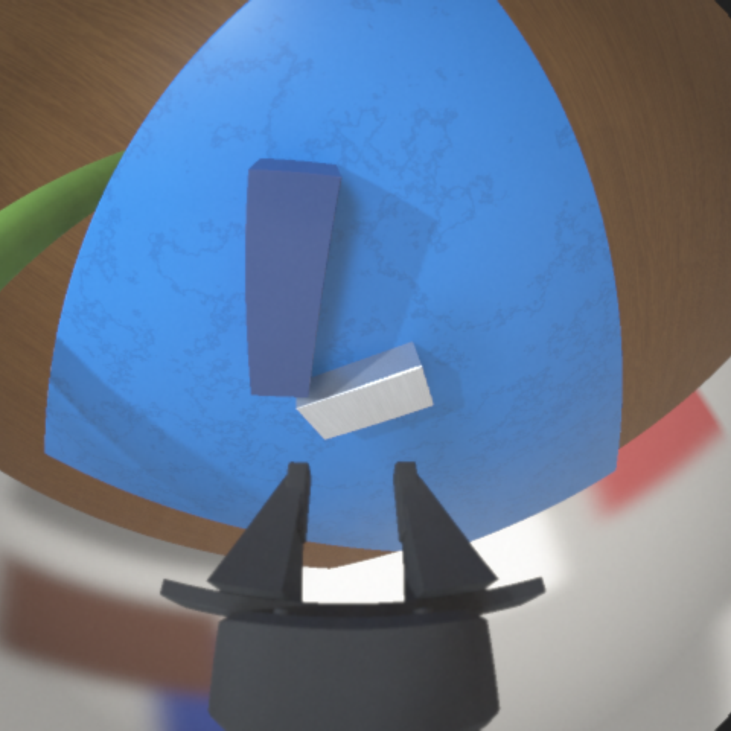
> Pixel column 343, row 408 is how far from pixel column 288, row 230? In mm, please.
Around 218 millimetres.
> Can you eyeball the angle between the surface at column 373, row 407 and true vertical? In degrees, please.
Around 90 degrees.
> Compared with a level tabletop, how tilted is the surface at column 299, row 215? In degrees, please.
Around 0 degrees.
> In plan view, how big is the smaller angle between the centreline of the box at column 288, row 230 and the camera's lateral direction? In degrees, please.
Around 78 degrees.
